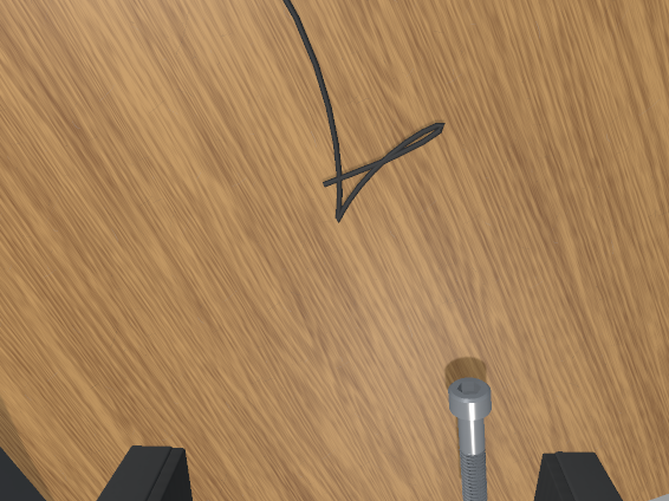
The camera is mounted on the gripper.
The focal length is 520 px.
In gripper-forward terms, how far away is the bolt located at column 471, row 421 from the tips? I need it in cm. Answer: 22
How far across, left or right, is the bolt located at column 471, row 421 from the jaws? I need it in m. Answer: right: 0.07
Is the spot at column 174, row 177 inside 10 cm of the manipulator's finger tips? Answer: No.
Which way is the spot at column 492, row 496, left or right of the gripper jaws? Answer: right
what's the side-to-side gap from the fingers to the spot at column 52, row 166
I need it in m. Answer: left: 0.21
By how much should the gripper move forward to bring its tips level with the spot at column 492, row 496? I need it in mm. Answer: 241
